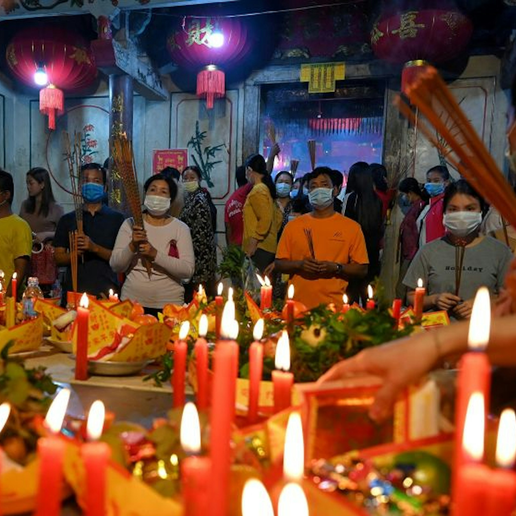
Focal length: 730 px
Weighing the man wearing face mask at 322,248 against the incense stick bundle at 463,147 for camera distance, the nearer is the incense stick bundle.
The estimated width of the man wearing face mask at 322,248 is 0.40 m.
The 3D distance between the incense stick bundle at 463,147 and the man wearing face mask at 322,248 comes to 2.06 m.
